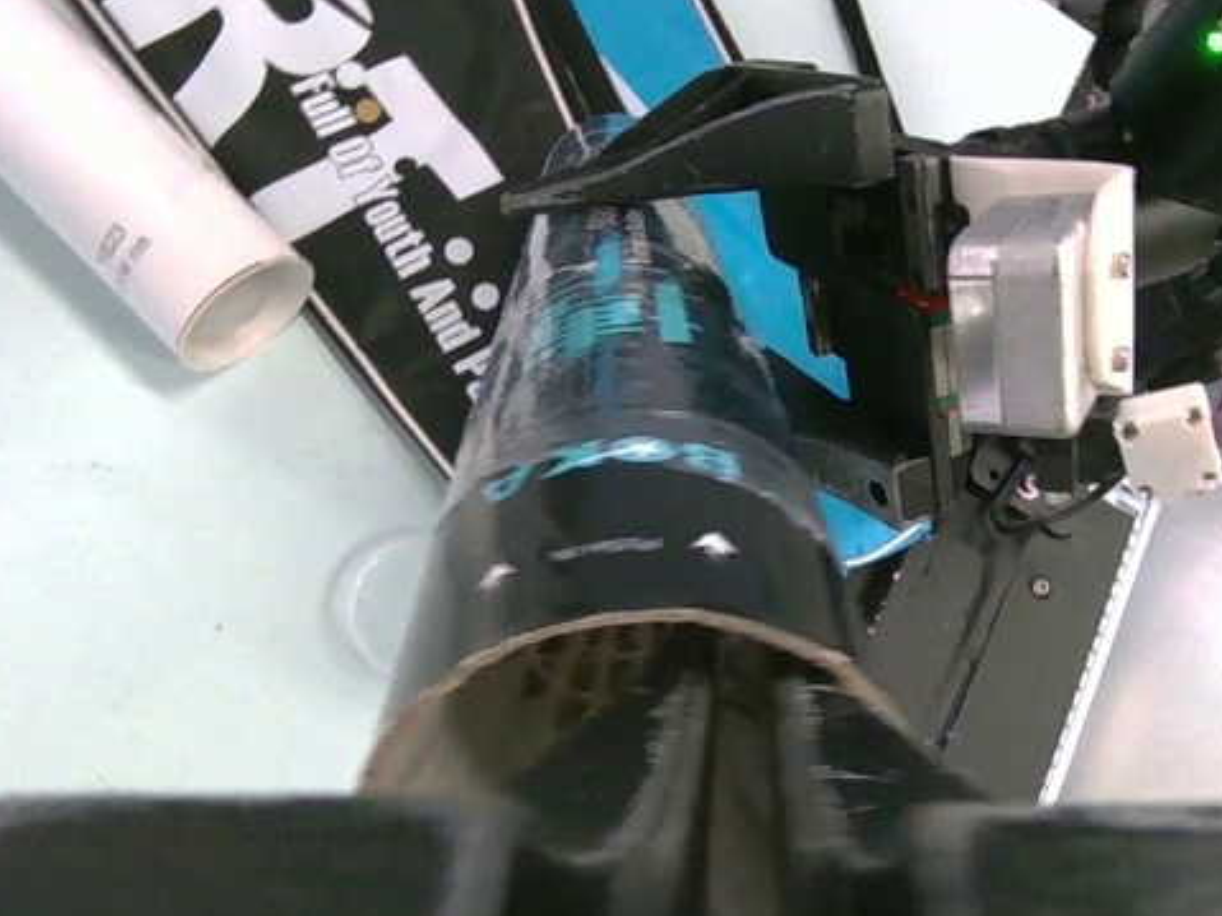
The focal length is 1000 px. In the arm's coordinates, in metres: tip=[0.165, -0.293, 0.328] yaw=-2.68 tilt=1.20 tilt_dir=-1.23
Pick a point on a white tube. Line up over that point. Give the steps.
White tube: pixel (26, 93)
Going straight down, the gripper lands at: (741, 626)
Gap right in the image ≈ -0.221 m
Gap up in the image ≈ 0.248 m
Image right, in the arm's axes = (cos(yaw), sin(yaw)) = (cos(-2.68), sin(-2.68)) = (-0.895, -0.445)
Image up, in the arm's axes = (-sin(yaw), cos(yaw)) = (0.445, -0.895)
Move = gap right × image right + gap up × image up = -0.221 × (-0.895, -0.445) + 0.248 × (0.445, -0.895) = (0.308, -0.124) m
Goal = tip + move = (0.165, -0.293) + (0.308, -0.124) = (0.473, -0.417) m
Distance to move = √(0.308² + (-0.124)²) = 0.332 m
Lined up before the move (within 0.02 m)? 0.332 ≥ 0.02, so no
